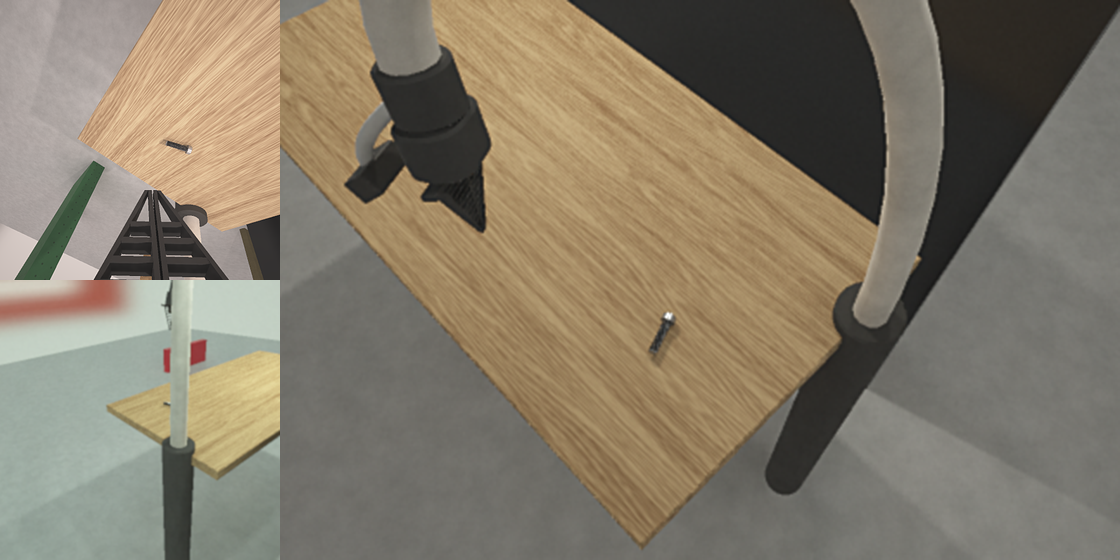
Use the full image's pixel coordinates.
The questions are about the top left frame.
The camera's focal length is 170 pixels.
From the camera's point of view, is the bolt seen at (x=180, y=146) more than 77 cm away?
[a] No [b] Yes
[a]
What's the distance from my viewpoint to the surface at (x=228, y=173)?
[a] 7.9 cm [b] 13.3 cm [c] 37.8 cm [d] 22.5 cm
[c]
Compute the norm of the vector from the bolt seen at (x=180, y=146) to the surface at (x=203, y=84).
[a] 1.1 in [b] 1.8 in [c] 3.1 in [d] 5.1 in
[d]
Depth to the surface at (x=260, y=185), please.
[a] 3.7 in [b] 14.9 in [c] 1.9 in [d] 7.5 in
[b]
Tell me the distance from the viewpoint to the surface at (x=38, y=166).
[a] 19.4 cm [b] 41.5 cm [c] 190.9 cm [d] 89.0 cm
[c]
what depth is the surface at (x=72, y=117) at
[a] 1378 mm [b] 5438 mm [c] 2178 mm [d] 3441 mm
[a]
